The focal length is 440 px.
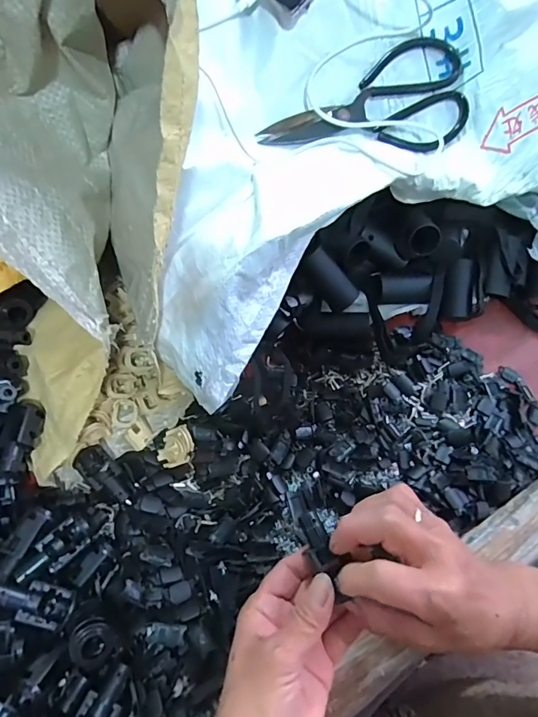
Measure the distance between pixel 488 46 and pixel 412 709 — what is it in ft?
1.904

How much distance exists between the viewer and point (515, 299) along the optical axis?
1.567ft

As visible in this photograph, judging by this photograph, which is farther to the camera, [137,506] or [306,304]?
[306,304]

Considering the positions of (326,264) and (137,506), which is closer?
(137,506)

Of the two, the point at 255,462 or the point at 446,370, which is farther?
the point at 446,370

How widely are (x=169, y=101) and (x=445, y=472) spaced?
34.8 centimetres

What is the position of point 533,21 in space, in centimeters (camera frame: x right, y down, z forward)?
(24.3, -31.0, 40.7)

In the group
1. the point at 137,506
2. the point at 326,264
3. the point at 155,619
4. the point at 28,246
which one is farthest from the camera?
the point at 326,264

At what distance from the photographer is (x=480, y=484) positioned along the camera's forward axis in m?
0.378

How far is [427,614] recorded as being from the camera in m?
0.233

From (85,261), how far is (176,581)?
24.5cm

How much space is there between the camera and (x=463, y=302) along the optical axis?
1.466 ft

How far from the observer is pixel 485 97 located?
430mm

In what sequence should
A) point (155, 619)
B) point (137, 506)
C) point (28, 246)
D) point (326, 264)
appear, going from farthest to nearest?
point (326, 264), point (137, 506), point (155, 619), point (28, 246)

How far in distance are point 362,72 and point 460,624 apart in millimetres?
464

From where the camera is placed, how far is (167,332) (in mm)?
350

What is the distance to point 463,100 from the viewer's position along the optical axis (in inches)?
17.17

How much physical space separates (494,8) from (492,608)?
1.647 ft

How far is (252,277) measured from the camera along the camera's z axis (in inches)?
13.03

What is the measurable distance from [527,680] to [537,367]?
280 millimetres

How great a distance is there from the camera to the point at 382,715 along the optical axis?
343 mm

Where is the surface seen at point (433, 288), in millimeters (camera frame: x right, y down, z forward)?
(162, -69, 437)

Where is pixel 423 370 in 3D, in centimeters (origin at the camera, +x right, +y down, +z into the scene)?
(14.6, 1.2, 41.8)
